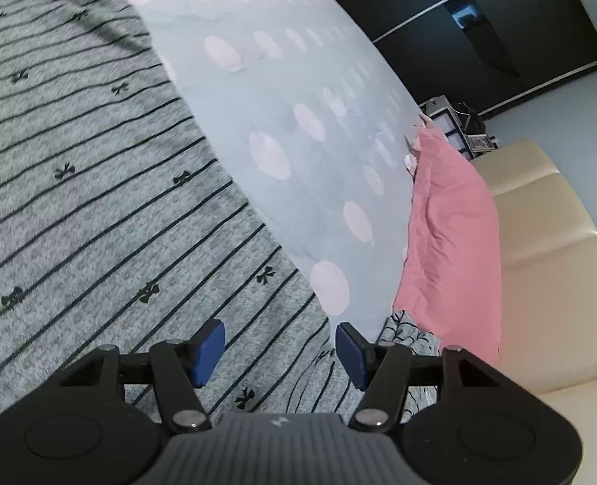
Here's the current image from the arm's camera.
Question: When you look at this picture and think about how far things are from the camera, which would you say is nearer, the point at (49, 405) or the point at (514, 314)?
Answer: The point at (49, 405) is closest.

Question: Hey, which is nearer the camera, the point at (374, 114) or the point at (219, 106)?
Answer: The point at (219, 106) is closer to the camera.

Question: I want to know how far the point at (339, 305) is from the camera.
Answer: It's about 36.4 cm away.

Question: What depth does the camera see the point at (213, 96) at?
Answer: Roughly 33.9 cm.

Question: how far the point at (514, 314) from the point at (374, 114)
Answer: Somewhere around 61.9 cm.

